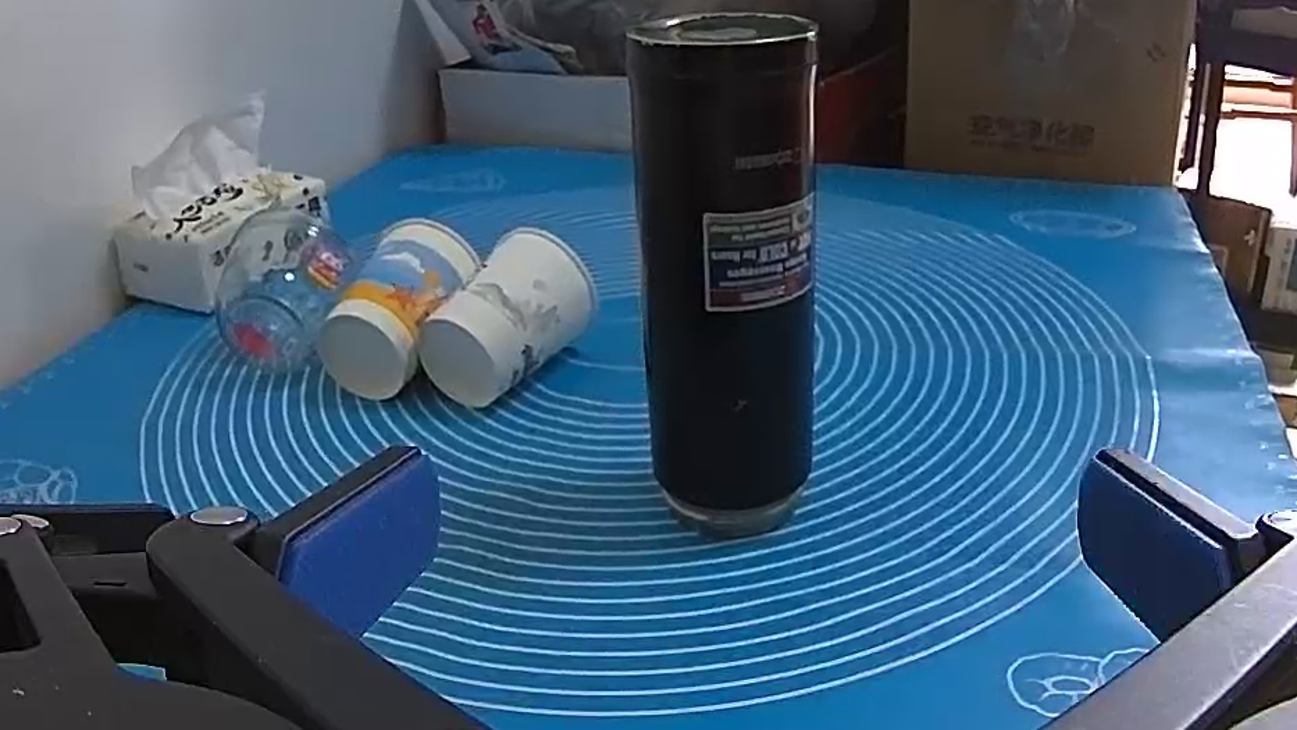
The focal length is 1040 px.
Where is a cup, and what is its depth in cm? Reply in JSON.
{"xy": [527, 306], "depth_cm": 50.2}
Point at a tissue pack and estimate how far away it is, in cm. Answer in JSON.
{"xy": [171, 255], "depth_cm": 57.6}
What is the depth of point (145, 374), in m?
0.509
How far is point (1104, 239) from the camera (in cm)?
71.2
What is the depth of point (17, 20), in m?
0.493
